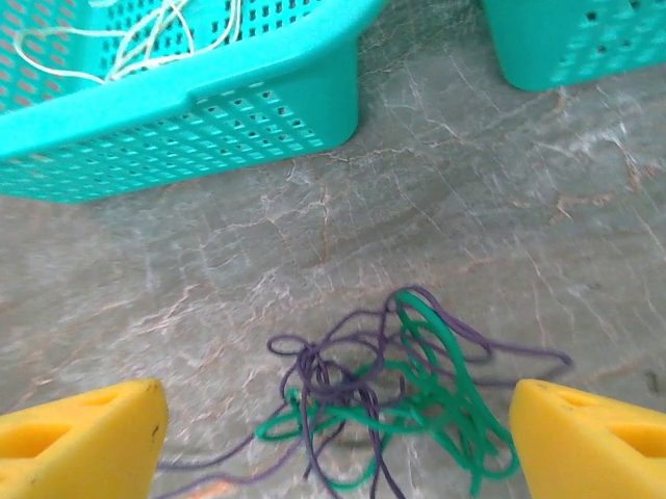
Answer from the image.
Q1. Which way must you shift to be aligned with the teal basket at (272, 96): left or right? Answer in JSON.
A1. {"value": "left"}

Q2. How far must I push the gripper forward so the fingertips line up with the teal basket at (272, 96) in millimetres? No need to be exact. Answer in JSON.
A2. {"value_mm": 82}

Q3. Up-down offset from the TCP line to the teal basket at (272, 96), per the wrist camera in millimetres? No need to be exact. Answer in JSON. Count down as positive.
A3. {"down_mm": -58}

